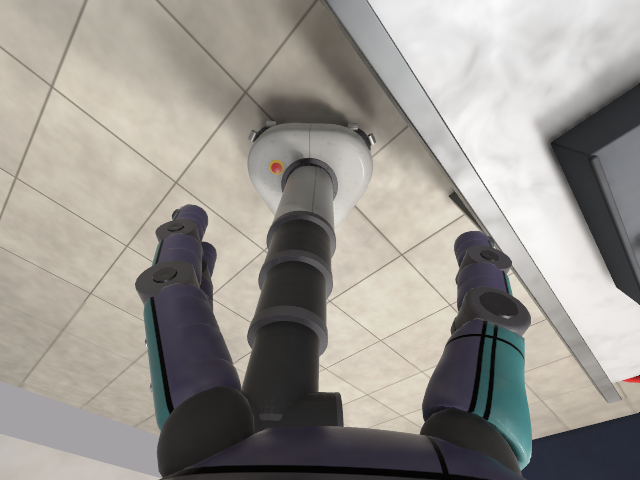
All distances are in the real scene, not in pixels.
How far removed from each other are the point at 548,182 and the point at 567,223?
73mm

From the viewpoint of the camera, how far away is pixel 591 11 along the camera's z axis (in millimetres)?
218

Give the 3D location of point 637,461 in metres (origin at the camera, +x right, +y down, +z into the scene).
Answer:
(2.500, 1.744, 2.034)

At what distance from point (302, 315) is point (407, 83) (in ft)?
0.919

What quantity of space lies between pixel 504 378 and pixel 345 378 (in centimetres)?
219.7

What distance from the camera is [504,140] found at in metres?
0.276

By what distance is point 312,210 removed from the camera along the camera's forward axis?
21.78 inches

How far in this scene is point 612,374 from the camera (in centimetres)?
51.1

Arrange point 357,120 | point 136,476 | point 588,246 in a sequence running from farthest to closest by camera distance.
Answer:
point 136,476, point 357,120, point 588,246

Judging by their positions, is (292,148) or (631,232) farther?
(292,148)

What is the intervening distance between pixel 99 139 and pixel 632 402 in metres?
3.957

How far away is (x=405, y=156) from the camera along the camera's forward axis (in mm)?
1052

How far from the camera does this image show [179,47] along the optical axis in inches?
34.23

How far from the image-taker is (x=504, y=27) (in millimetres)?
225

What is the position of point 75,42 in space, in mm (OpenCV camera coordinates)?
(-821, -663, 868)

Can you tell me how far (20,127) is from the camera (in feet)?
3.348

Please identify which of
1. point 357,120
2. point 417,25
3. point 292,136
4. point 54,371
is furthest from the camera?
point 54,371

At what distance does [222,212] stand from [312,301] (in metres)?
0.973

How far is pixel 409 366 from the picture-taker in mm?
1870

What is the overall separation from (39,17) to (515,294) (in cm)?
234.2

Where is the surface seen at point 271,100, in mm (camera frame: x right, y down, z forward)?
(-178, -513, 951)

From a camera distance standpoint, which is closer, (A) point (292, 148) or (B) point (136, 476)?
(A) point (292, 148)

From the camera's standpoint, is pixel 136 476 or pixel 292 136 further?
pixel 136 476
